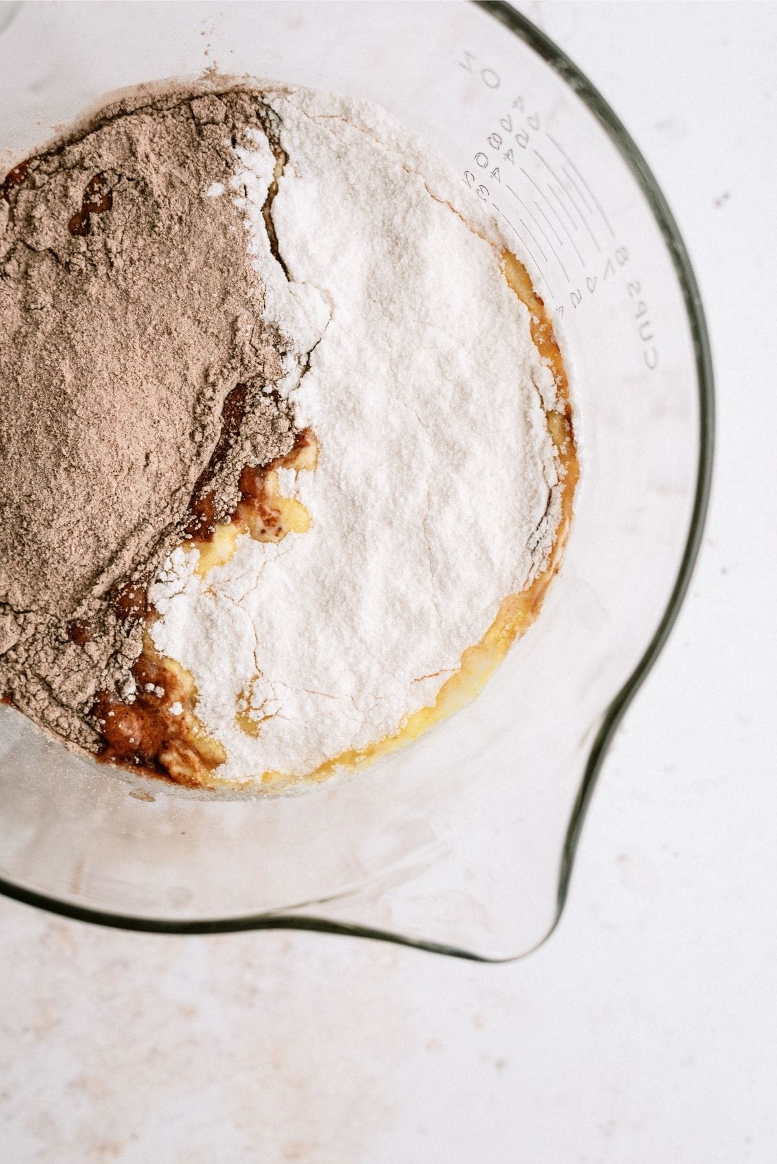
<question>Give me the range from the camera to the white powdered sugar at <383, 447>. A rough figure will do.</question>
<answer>0.26 m</answer>
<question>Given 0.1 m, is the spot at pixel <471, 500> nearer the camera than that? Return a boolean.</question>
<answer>false</answer>
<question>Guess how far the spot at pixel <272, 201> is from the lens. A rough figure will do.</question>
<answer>0.26 m</answer>
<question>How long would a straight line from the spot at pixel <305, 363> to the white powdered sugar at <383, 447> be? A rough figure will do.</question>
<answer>0.03 m</answer>
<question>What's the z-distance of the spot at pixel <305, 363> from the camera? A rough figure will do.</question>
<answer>0.26 m</answer>
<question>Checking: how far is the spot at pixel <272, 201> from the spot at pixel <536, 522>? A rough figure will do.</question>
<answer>0.10 m</answer>
